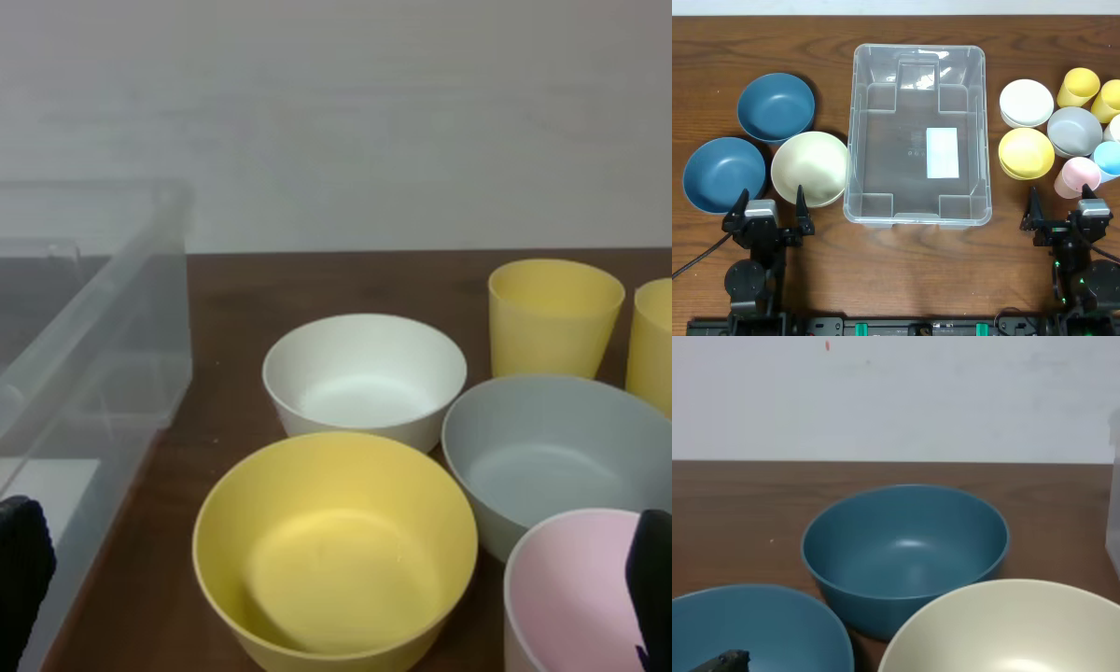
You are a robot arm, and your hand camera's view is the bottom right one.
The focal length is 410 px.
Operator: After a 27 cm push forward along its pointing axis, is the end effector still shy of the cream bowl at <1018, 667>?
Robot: No
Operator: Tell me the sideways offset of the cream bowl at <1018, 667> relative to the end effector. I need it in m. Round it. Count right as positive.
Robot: 0.06
